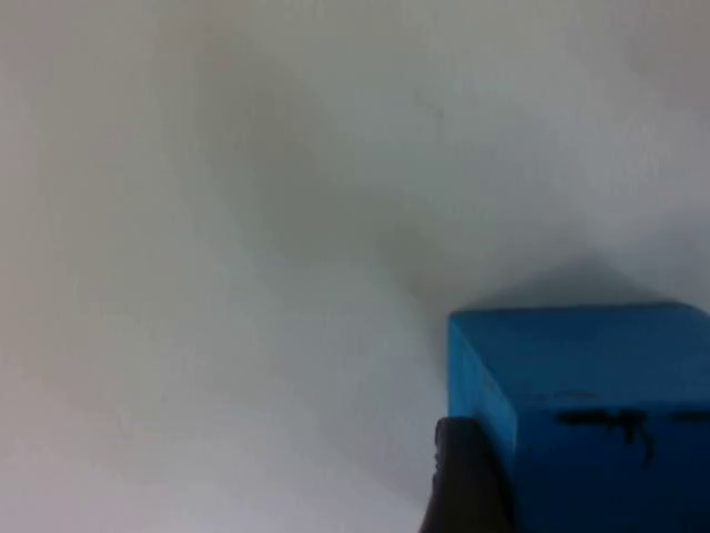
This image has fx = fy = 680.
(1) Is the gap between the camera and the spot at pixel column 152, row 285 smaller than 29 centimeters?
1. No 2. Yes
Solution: 2. Yes
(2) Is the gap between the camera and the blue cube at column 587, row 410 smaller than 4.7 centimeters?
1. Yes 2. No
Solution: 2. No
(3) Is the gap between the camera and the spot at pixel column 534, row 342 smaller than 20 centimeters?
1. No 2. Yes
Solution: 2. Yes
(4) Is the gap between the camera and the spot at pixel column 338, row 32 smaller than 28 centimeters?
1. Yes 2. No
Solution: 1. Yes
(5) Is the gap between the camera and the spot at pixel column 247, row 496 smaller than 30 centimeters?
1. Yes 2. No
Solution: 1. Yes
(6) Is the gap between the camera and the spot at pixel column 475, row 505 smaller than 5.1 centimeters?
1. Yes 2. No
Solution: 2. No
